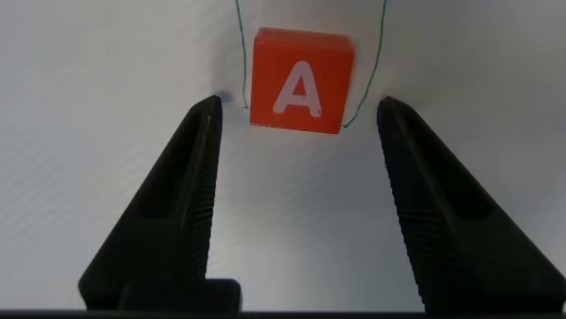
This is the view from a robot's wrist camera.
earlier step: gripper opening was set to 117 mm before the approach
Edge to edge, how wide is the block near (300, 80)? Answer in centimetres. Just the number.
2.9
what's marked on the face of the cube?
a white letter a
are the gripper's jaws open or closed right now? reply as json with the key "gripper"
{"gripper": "open"}
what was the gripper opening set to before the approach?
it was set to 117 mm.
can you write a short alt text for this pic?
a black two-fingered gripper reaches toward a small red-orange lettered cube on a pale surface.
